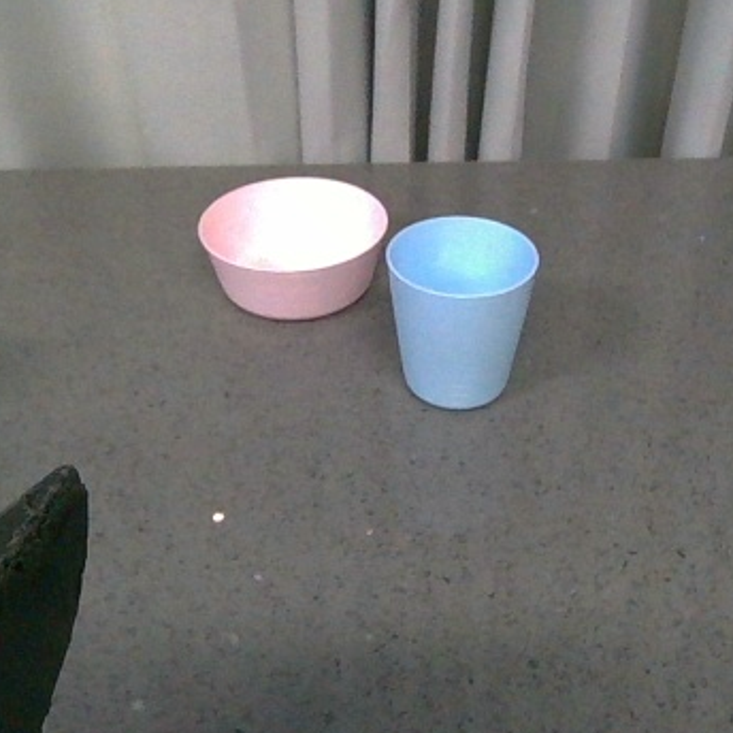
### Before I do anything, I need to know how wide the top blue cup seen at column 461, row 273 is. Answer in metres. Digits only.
0.065

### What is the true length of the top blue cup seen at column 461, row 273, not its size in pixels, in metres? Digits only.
0.103

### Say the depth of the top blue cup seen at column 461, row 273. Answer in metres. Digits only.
0.468

